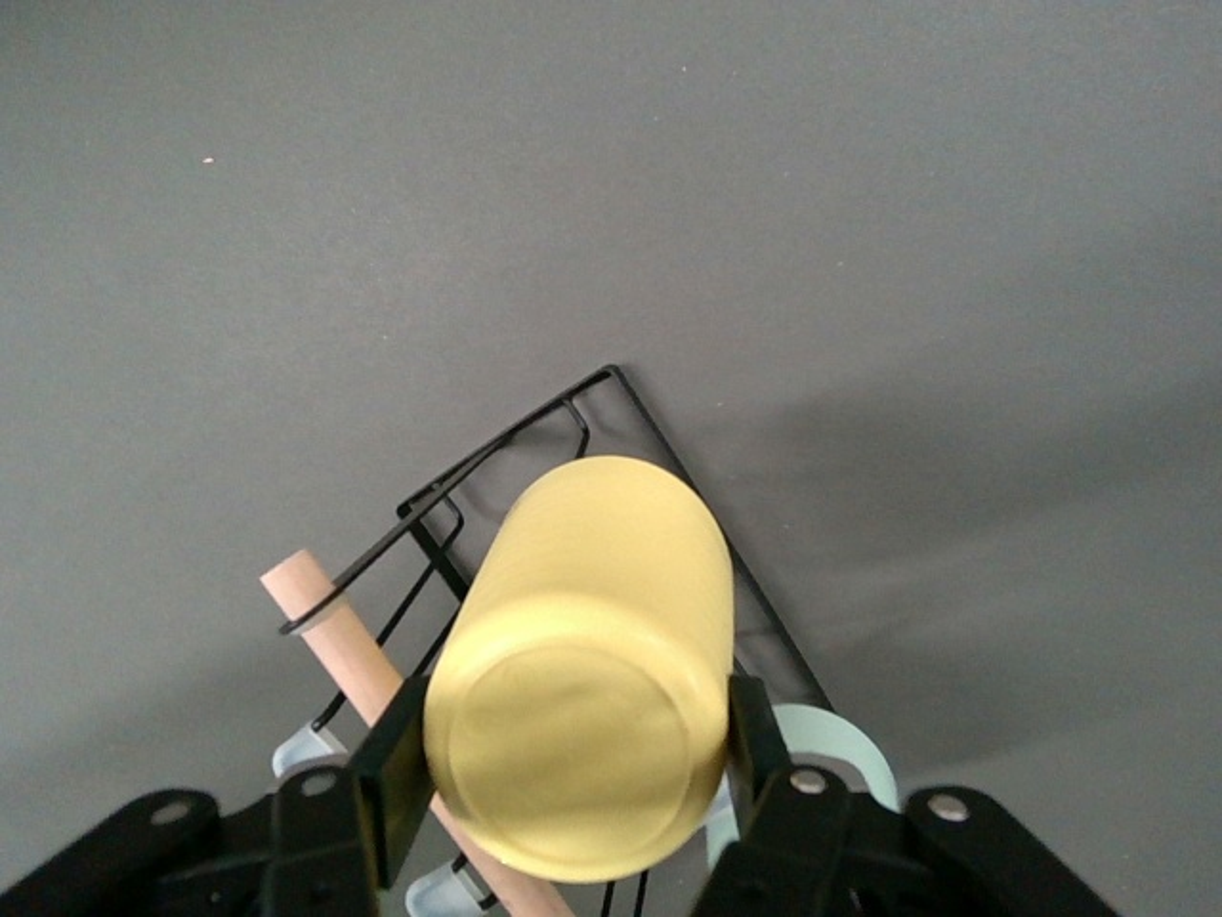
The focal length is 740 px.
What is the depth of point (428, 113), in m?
0.319
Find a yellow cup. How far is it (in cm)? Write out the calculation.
Pixel: (583, 669)
Edge pixels: (439, 657), (729, 679)
Size in pixels = √((729 − 439)² + (679 − 657)²) = 291 px
Actual size ≈ 5.5 cm
Depth = focal length × actual size ÷ size in pixels = 740 × 5.5 ÷ 291 = 14.0 cm
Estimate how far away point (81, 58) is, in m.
0.333
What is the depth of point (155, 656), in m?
0.419
